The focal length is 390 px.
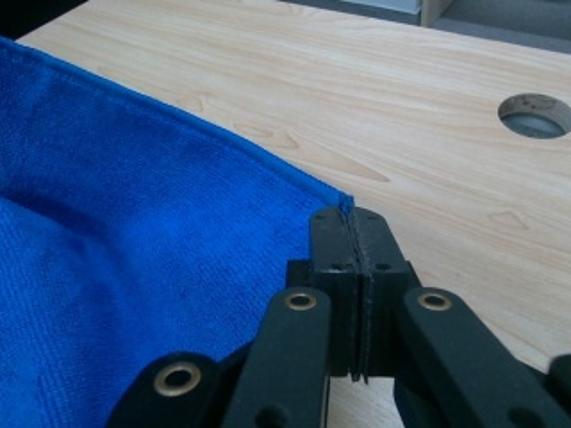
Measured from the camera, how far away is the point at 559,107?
266 mm

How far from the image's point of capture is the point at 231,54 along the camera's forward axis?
1.241 feet

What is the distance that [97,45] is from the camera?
43.6cm

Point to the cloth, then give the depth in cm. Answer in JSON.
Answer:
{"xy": [93, 248], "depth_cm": 21.6}

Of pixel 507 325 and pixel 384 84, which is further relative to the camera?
pixel 384 84

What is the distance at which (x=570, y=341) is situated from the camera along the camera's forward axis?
170mm

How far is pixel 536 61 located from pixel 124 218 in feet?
1.059

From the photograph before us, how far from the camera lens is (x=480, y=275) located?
0.647 feet

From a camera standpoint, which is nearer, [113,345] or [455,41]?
[113,345]

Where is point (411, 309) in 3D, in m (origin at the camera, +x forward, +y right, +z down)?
(0.065, 0.022, 0.016)

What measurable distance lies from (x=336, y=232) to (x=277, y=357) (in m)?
0.040

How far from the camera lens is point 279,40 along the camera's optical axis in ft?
1.250

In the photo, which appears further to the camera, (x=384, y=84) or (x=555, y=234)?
(x=384, y=84)

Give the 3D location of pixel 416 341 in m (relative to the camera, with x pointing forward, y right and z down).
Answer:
(0.061, 0.021, 0.021)

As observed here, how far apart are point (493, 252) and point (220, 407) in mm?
193

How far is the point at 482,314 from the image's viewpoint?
185mm

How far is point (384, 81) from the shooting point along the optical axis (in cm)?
31.2

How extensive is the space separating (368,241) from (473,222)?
0.527ft
